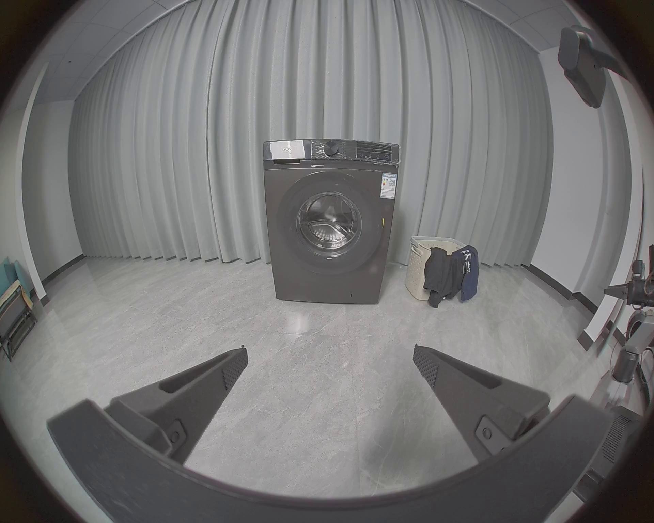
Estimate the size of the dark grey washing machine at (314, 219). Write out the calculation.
Actual size ≈ 58.3 cm
Edge pixels: (267, 218), (391, 223)
Apparent size = √((391 − 267)² + (223 − 218)²) = 124 px
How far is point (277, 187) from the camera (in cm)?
73.8
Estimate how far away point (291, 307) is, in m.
0.974
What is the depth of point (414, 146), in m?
1.088
